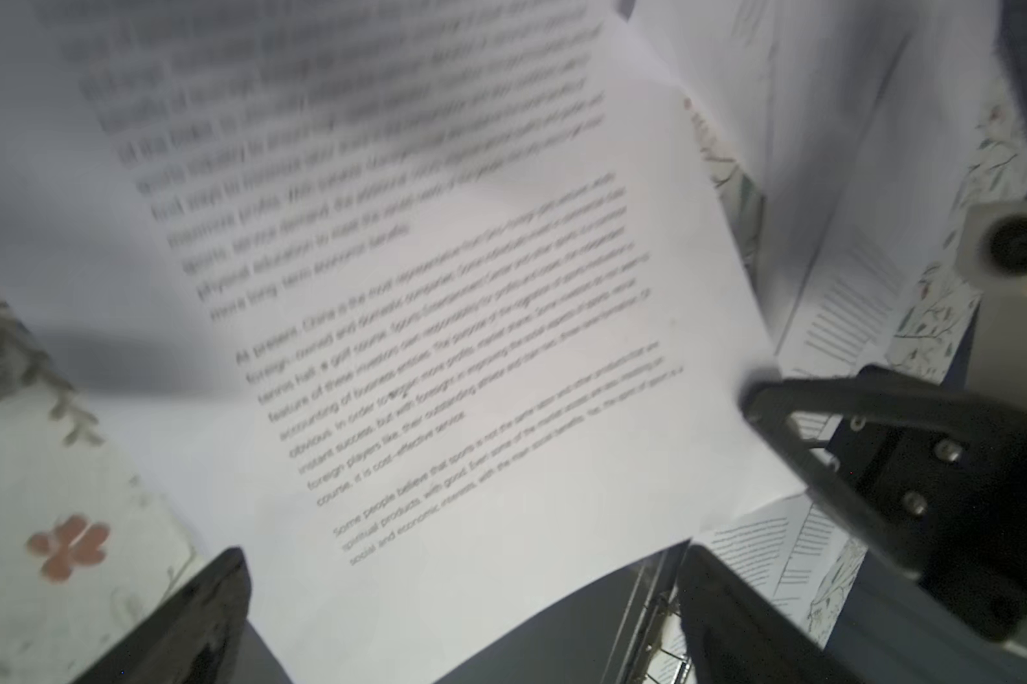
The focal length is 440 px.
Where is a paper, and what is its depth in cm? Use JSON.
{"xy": [308, 175], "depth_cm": 11.5}
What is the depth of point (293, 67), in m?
0.11
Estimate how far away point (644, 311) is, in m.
0.18
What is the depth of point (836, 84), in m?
0.23
